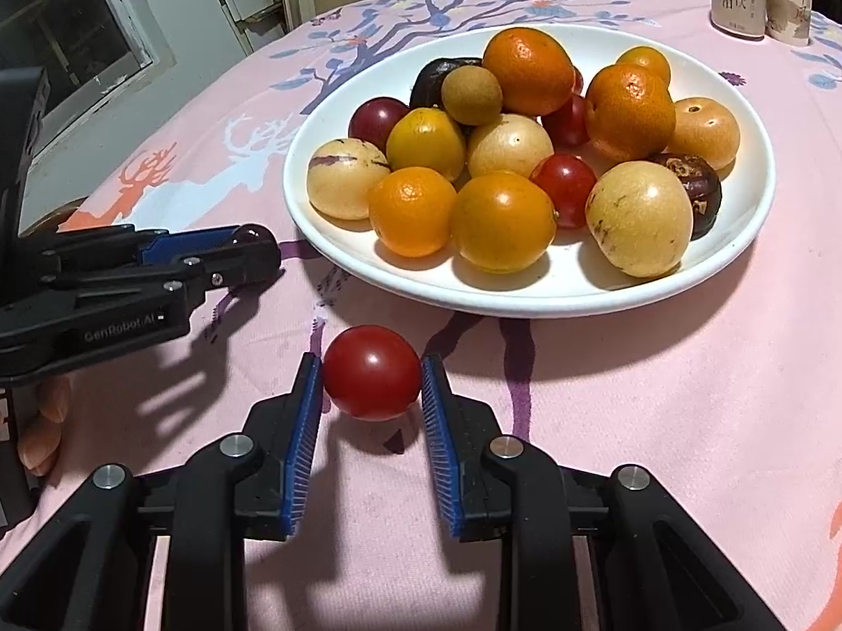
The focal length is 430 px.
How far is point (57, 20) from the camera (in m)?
0.943
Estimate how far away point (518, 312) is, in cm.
11.9
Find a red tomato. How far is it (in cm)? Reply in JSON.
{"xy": [372, 373], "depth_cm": 11.7}
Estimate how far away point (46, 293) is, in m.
0.114
